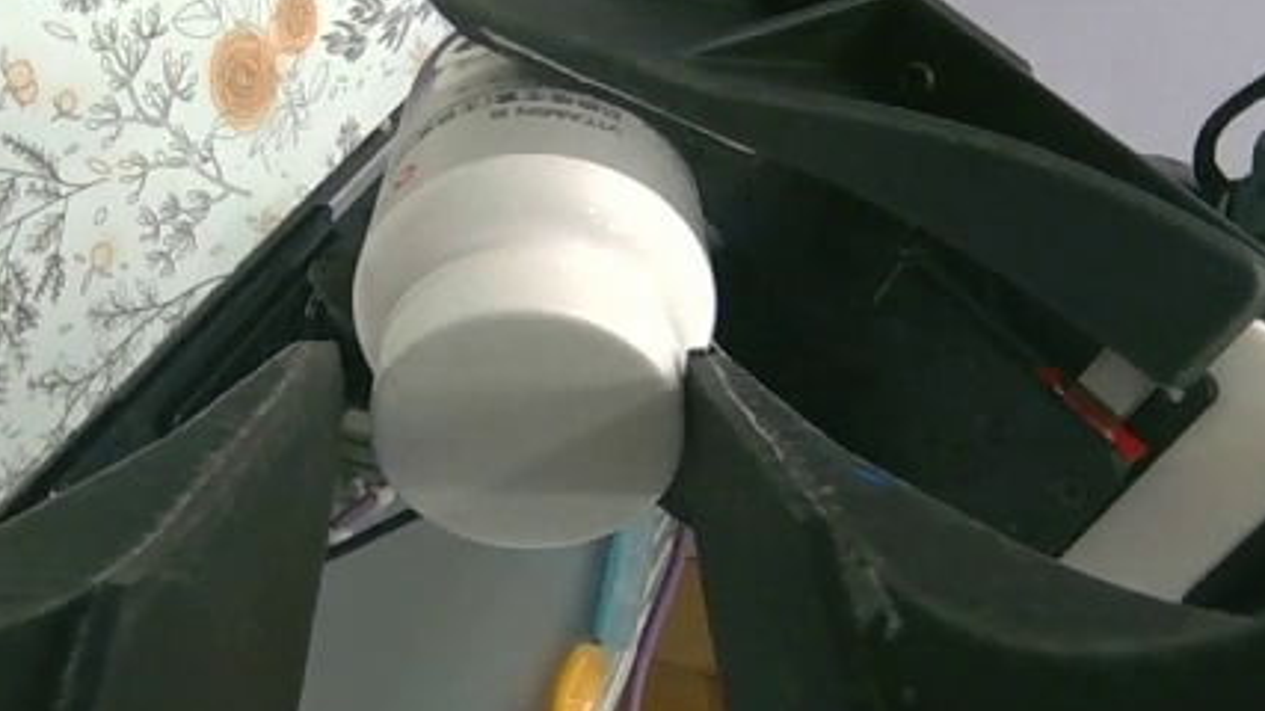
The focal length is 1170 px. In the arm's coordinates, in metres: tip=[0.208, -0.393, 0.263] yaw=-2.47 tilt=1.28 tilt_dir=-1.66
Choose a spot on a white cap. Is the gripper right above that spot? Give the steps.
White cap: at (525, 401)
Going straight down, the gripper lands at: (508, 376)
Error right in the image ≈ -0.008 m
Error up in the image ≈ -0.001 m
Image right, in the arm's axes = (cos(yaw), sin(yaw)) = (cos(-2.47), sin(-2.47)) = (-0.783, -0.622)
Image up, in the arm's axes = (-sin(yaw), cos(yaw)) = (0.622, -0.783)
Move = error right · image right + error up · image up = -0.008 · (-0.783, -0.622) + (-0.001) · (0.622, -0.783) = (0.006, 0.006) m
Goal = tip + move = (0.208, -0.393) + (0.006, 0.006) = (0.214, -0.387) m
Distance to move = √(0.006² + 0.006²) = 0.008 m
Lined up (within 0.02 m)? 0.008 < 0.02, so yes
